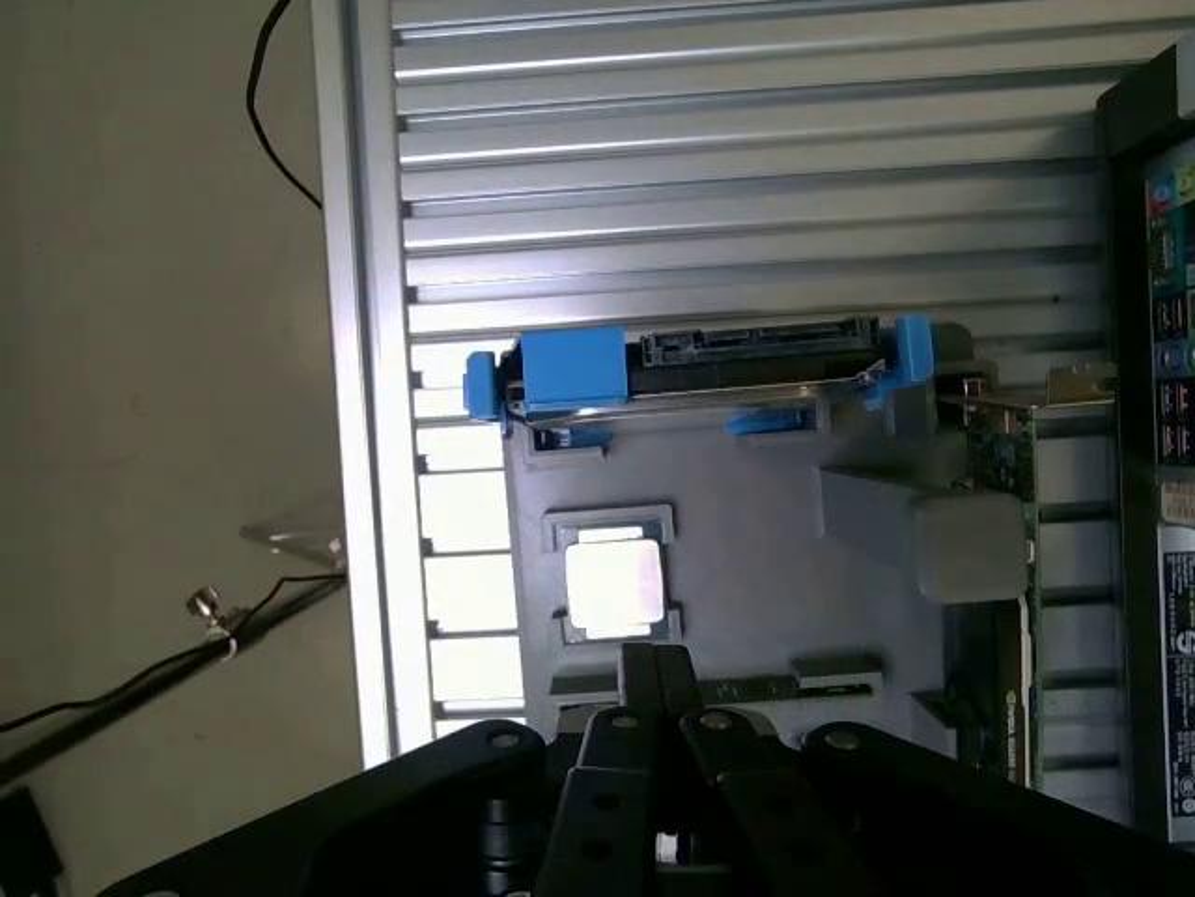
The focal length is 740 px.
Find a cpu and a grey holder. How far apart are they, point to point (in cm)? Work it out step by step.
Cpu: at (611, 580), depth ≈ 32.2 cm
Grey holder: at (785, 580), depth ≈ 33.3 cm
Offset in the image plane ≈ 7.9 cm
Depth offset = 33.3 - 32.2 = 1.1 cm
Distance = √(offset in the image plane² + depth offset²) = √(7.9² + 1.1²) = 8.0 cm
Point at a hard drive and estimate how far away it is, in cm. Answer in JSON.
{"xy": [747, 359], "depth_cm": 18.6}
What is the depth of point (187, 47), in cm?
121.0
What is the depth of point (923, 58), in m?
0.33
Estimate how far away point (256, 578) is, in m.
1.21
